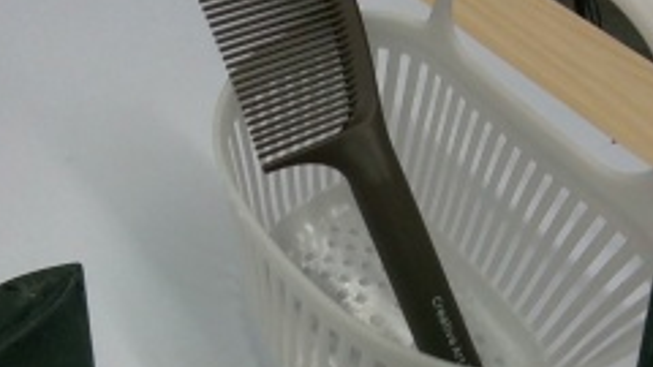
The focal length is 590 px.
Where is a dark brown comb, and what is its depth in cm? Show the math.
Location: (311, 50)
Opposite edges: (266, 170), (385, 123)
Apparent size = sqrt((385 - 266)**2 + (170 - 123)**2) = 128 px
Actual size ~ 4.0 cm
Depth = focal length * actual size / apparent size = 590 * 4.0 / 128 = 18.4 cm
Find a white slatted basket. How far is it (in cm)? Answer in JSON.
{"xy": [556, 254], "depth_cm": 19.6}
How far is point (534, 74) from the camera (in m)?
0.334
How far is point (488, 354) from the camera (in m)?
0.230
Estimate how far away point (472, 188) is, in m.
0.219
